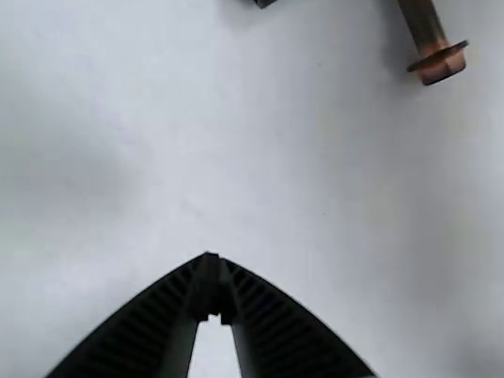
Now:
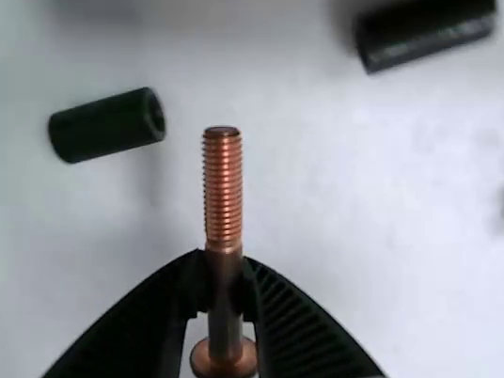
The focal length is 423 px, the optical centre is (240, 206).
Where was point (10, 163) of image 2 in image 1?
[165, 47]
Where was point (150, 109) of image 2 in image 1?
out of view
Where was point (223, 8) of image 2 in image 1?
out of view
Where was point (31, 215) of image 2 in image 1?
[183, 109]
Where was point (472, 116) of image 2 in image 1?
out of view
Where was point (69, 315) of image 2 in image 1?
[219, 238]
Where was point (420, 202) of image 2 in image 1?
out of view
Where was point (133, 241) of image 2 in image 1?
[290, 121]
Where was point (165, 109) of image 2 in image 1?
out of view
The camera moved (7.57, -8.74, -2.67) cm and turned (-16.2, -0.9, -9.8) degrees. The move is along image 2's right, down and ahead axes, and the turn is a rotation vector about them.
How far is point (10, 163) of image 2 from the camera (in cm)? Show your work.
In image 1: (165, 47)
Lens distortion: small
Corrected for the turn = (165, 47) rotated by (16.2, 0.9, 9.8) degrees = (204, -122)
Shift in y = -122 - 163 = -285 px
Pixels from centre = -122 - 206 = -328 px
Depth = (focal length * move down - pixels from centre * move ahead) / shift = (423 * (-8.74) - (-328) * (-2.67)) / (-285) = (-3697.02 - 875.76) / (-285) = -4572.78 / (-285) = 16.0 cm
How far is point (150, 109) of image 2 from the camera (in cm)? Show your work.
In image 1: out of view, so can't triangulate
Estimated depth ~ 13.7 cm
